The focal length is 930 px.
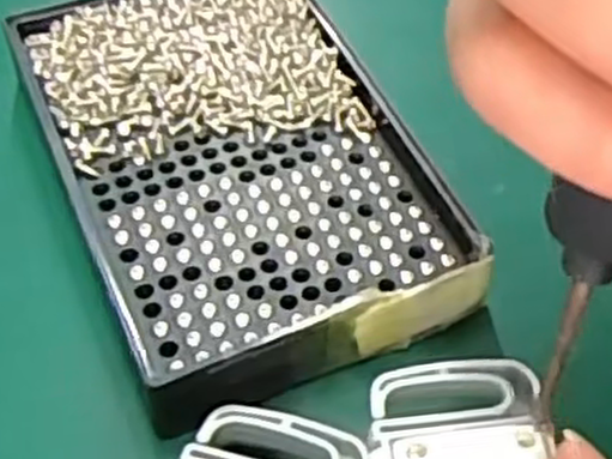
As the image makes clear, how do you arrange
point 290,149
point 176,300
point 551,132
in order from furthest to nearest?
point 290,149 → point 176,300 → point 551,132

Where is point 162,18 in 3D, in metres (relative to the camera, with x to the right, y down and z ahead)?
(-0.043, -0.064, 0.290)

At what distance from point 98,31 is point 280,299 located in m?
0.108

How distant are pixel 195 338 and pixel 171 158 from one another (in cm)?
5.8

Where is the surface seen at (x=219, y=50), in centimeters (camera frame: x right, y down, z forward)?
(-2.5, -5.3, 28.1)

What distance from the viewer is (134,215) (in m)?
0.253

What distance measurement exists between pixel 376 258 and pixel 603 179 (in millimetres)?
120

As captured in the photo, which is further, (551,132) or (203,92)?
(203,92)

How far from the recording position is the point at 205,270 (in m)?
0.242

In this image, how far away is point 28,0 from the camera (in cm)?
32.7

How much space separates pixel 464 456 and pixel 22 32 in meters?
0.185

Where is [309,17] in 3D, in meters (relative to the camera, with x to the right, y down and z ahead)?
(0.001, -0.066, 0.290)

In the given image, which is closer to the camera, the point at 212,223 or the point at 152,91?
the point at 212,223

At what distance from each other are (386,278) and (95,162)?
0.286 feet

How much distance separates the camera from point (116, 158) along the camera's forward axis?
0.265m

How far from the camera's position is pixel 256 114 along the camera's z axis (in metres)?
0.272

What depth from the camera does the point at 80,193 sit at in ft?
0.849

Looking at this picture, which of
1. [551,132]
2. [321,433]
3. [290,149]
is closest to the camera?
[551,132]

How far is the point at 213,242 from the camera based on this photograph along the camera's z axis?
0.247m

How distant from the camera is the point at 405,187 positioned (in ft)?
0.846

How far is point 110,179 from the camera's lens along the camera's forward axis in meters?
0.261

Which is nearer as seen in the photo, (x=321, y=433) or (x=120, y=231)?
(x=321, y=433)
